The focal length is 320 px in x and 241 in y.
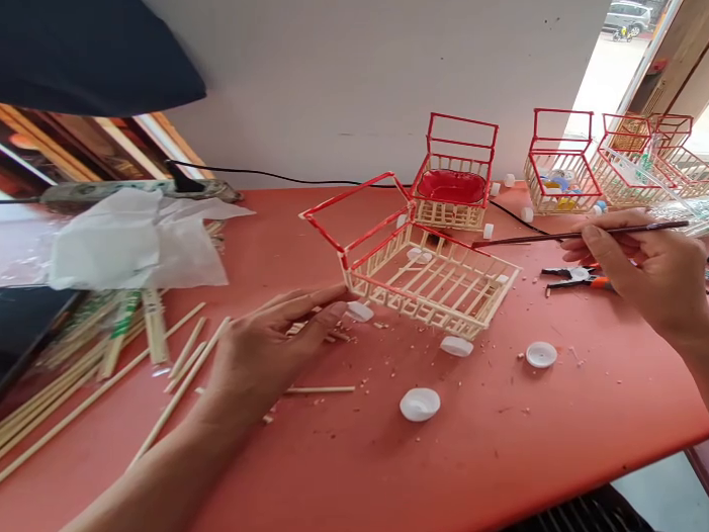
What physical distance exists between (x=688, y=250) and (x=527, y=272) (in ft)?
0.833

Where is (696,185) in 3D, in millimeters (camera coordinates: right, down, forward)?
(590, -195, 390)

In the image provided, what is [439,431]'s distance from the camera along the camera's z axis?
29.4 centimetres

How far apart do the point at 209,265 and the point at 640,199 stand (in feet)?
1.940

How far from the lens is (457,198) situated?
1.502 ft

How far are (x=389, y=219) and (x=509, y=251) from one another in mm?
216

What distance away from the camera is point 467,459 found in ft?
0.897

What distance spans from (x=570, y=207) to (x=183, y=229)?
18.65 inches

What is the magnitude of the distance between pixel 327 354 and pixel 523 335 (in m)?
0.198

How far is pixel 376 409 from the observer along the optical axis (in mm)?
328

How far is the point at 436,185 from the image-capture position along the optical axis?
0.471 metres

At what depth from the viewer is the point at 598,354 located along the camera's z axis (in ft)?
0.947

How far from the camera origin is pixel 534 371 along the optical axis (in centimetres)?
30.0

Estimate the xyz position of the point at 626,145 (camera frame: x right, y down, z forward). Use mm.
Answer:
(529, -344, 506)

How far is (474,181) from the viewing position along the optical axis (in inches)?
17.91

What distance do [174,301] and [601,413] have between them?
17.99 inches

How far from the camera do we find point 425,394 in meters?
0.306

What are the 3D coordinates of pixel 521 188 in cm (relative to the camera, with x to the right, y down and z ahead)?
(26.6, -18.0, 51.0)

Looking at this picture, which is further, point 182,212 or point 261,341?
point 182,212
